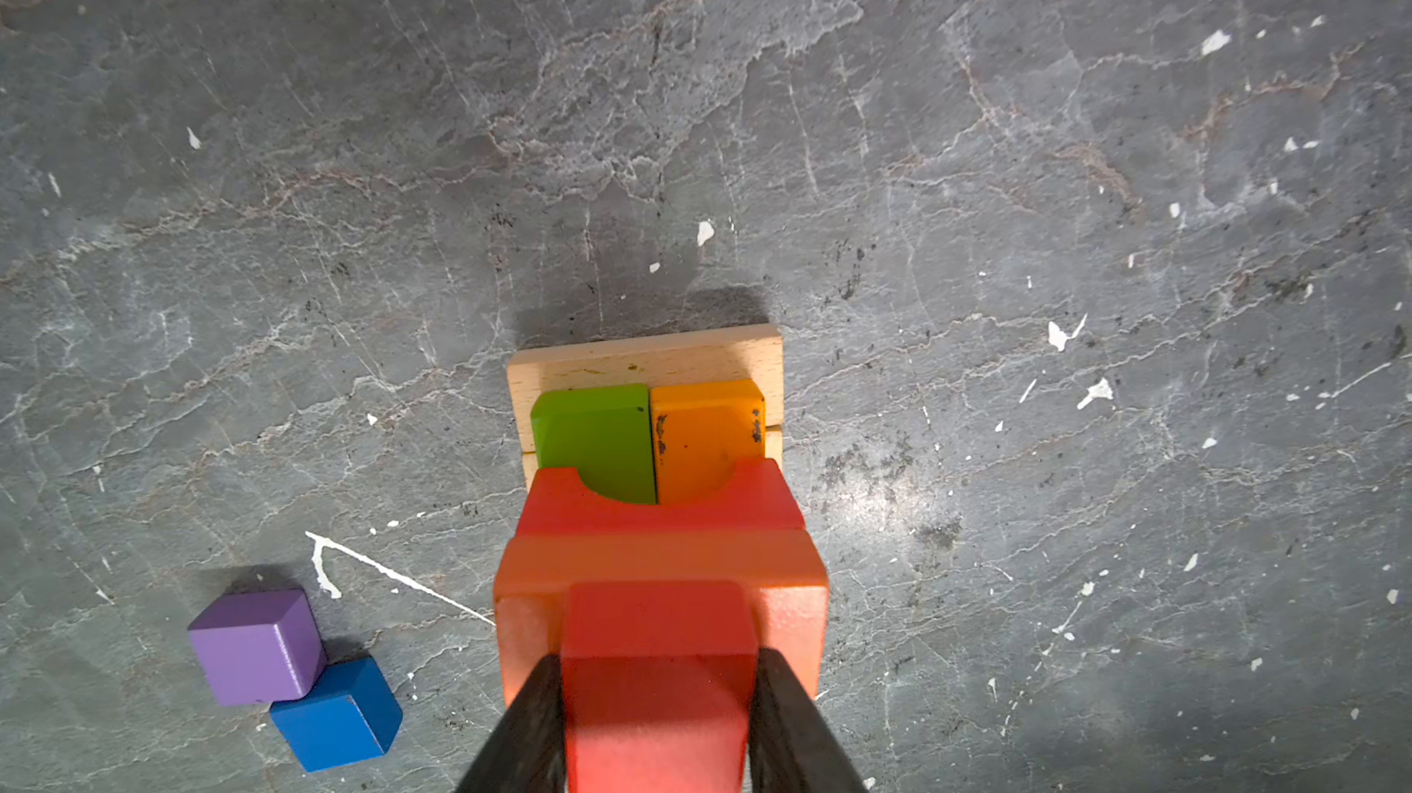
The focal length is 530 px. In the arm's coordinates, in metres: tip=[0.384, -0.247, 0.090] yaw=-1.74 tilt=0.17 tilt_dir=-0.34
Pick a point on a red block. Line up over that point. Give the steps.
Red block: pixel (657, 644)
Going straight down, the gripper lands at: (655, 691)
Offset right in the image ≈ 0.000 m
Offset up in the image ≈ 0.018 m
Image right, in the arm's axes = (cos(yaw), sin(yaw)) = (cos(-1.74), sin(-1.74)) = (-0.168, -0.986)
Image up, in the arm's axes = (-sin(yaw), cos(yaw)) = (0.986, -0.168)
Move = offset right × image right + offset up × image up = 0.000 × (-0.168, -0.986) + 0.018 × (0.986, -0.168) = (0.018, -0.003) m
Target = tip + move = (0.384, -0.247) + (0.018, -0.003) = (0.402, -0.250) m
Length of the move = √(0.018² + (-0.003)²) = 0.018 m
Lined up already (within 0.02 m)? 0.018 < 0.02, so yes
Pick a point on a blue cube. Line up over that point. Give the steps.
Blue cube: pixel (340, 726)
Going straight down, the gripper lands at: (655, 691)
Offset right in the image ≈ -0.104 m
Offset up in the image ≈ -0.080 m
Image right, in the arm's axes = (cos(yaw), sin(yaw)) = (cos(-1.74), sin(-1.74)) = (-0.168, -0.986)
Image up, in the arm's axes = (-sin(yaw), cos(yaw)) = (0.986, -0.168)
Move = offset right × image right + offset up × image up = -0.104 × (-0.168, -0.986) + (-0.080) × (0.986, -0.168) = (-0.061, 0.116) m
Target = tip + move = (0.384, -0.247) + (-0.061, 0.116) = (0.323, -0.131) m
Length of the move = √((-0.061)² + 0.116²) = 0.131 m
Lined up already (within 0.02 m)? 0.131 ≥ 0.02, so no
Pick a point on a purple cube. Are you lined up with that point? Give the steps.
Purple cube: pixel (256, 640)
Going straight down, the gripper lands at: (655, 691)
Offset right in the image ≈ -0.123 m
Offset up in the image ≈ -0.045 m (measured in the arm's xy plane; from this camera angle, the point appears above the landing spot)
Image right, in the arm's axes = (cos(yaw), sin(yaw)) = (cos(-1.74), sin(-1.74)) = (-0.168, -0.986)
Image up, in the arm's axes = (-sin(yaw), cos(yaw)) = (0.986, -0.168)
Move = offset right × image right + offset up × image up = -0.123 × (-0.168, -0.986) + (-0.045) × (0.986, -0.168) = (-0.024, 0.129) m
Target = tip + move = (0.384, -0.247) + (-0.024, 0.129) = (0.360, -0.118) m
Length of the move = √((-0.024)² + 0.129²) = 0.131 m
Lined up (within 0.02 m)? 0.131 ≥ 0.02, so no
